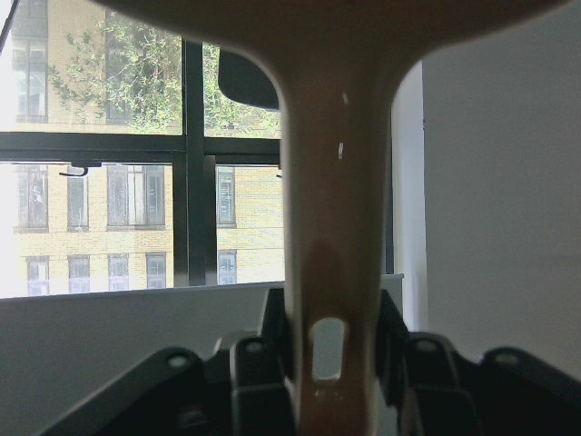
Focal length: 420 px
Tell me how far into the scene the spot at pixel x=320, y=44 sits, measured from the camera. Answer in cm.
Somewhere near 11.0 cm.
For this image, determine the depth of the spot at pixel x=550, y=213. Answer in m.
I'd say 0.989 m.
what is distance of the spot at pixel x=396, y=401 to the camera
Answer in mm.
It's 118 mm away.
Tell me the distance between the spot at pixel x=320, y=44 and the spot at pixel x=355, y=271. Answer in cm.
Approximately 6.5 cm.
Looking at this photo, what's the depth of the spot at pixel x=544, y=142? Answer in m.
That's 0.989 m.
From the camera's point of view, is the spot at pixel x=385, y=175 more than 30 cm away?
no
